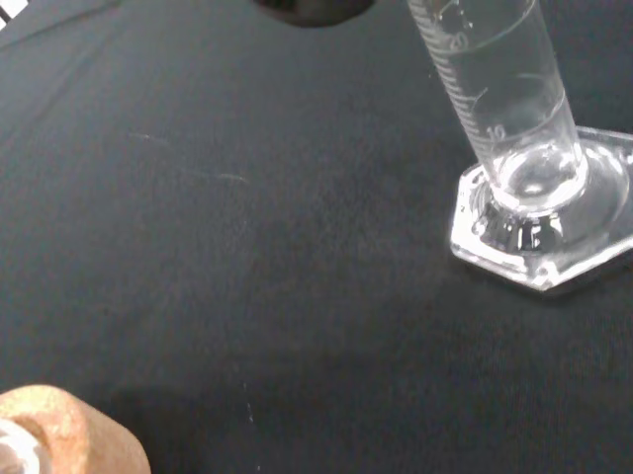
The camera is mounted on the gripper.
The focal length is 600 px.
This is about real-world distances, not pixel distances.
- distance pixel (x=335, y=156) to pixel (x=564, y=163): 4 inches
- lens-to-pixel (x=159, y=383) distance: 9 inches
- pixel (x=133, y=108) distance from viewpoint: 15 inches
